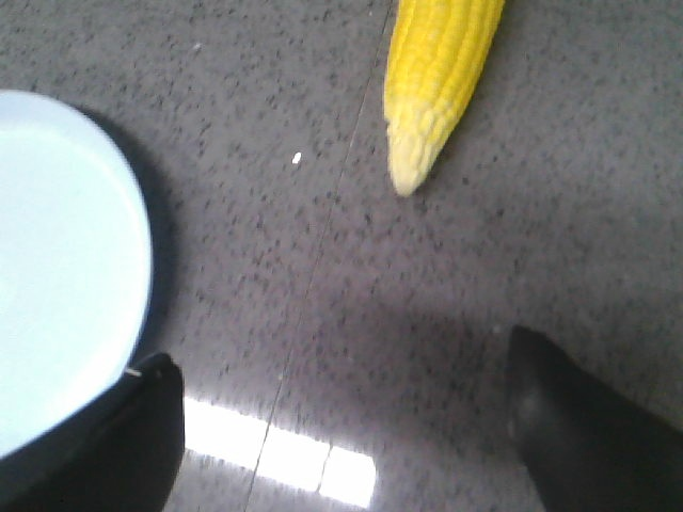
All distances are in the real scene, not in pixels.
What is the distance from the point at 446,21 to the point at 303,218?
110 millimetres

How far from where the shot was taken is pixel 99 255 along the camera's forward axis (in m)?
0.26

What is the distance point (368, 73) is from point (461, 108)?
0.06 metres

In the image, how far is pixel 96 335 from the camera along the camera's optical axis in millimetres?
252

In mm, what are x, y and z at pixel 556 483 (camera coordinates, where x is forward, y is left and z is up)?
(96, -40, -44)

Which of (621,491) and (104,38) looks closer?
(621,491)

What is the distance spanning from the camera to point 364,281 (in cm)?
25.1

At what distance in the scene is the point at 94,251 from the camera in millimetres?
264

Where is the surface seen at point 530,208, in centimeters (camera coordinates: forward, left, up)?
(25.0, -9.1, 1.7)

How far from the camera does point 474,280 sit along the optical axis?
0.805ft

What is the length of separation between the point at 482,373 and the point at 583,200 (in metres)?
0.09

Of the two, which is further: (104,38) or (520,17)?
(104,38)

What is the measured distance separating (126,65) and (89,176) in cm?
6.8

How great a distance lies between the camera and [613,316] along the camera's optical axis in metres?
0.24

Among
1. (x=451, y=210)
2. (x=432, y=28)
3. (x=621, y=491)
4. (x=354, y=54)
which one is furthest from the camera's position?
(x=354, y=54)

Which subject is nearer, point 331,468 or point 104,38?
point 331,468

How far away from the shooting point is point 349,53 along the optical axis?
278 mm

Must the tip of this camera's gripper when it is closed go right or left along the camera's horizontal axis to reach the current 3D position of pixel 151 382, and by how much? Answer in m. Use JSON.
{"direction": "left", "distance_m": 0.038}

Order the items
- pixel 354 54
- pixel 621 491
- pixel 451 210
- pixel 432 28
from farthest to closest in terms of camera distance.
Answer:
pixel 354 54
pixel 451 210
pixel 432 28
pixel 621 491

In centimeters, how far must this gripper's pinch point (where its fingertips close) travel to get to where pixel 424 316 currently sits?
13.3

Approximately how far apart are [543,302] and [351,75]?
0.484 feet

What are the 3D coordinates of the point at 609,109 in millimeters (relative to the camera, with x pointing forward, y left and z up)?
(256, -131, 65)

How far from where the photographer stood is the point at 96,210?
0.872 feet

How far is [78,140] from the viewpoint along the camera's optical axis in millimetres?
267

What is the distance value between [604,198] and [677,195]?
32 mm

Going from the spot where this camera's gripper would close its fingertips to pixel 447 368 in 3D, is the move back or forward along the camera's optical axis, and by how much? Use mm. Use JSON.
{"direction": "forward", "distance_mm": 122}

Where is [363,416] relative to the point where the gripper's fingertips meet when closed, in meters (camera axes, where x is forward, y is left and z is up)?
(0.121, -0.008, -0.046)
